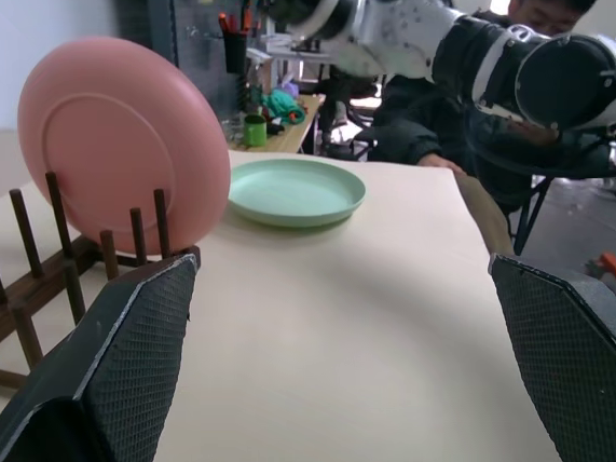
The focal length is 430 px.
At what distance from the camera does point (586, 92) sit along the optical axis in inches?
11.09

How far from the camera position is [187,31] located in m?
1.080

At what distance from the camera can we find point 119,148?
33.3cm

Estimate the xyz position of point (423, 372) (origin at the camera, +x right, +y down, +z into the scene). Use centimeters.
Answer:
(8.3, 10.3, 30.7)

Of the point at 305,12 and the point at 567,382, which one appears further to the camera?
the point at 305,12

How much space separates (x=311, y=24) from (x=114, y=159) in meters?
0.195

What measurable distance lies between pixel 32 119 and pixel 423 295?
0.361m

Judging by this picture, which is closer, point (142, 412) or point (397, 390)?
point (142, 412)

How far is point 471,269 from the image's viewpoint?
1.442 ft

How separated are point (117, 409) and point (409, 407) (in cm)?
25.2

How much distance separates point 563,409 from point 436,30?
1.137ft

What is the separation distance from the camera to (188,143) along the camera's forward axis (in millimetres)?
323

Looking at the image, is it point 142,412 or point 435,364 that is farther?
point 435,364

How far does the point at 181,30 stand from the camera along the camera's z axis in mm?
1058

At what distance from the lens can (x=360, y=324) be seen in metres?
0.351

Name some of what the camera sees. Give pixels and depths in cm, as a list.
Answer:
- person (547, 4): 88.2 cm

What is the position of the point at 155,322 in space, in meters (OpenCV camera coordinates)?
(-0.028, 0.017, 0.078)

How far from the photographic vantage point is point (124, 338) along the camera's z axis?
6.6cm
